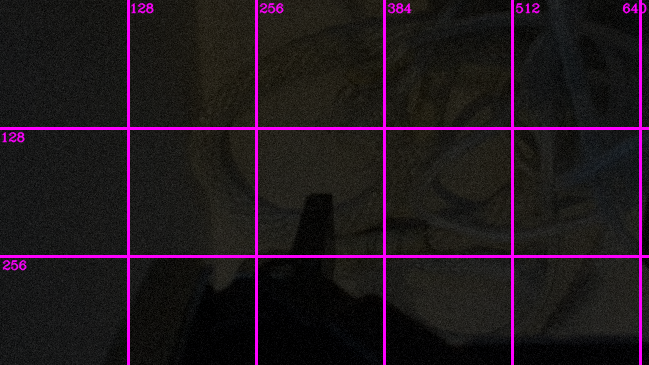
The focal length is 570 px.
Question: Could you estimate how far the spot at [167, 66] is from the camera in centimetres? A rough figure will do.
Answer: Around 31 cm

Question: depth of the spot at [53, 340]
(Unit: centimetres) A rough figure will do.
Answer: Around 29 cm

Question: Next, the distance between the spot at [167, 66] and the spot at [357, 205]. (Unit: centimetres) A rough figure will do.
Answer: Around 13 cm

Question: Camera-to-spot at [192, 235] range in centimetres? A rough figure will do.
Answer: Around 38 cm

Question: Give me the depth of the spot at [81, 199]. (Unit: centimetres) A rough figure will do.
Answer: Around 28 cm

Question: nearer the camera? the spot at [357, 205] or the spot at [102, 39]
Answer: The spot at [102, 39]

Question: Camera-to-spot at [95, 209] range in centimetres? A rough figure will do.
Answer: Around 29 cm

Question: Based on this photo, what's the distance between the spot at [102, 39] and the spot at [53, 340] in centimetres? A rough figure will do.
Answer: Around 14 cm

